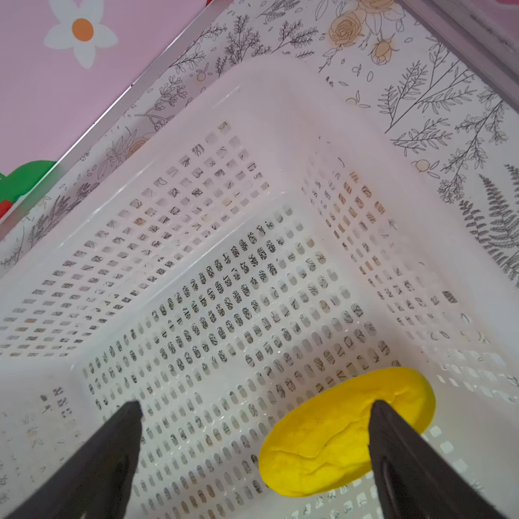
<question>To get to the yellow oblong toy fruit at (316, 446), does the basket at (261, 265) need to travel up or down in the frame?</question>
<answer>Down.</answer>
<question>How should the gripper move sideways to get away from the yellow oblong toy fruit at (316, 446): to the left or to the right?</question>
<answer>Left.</answer>
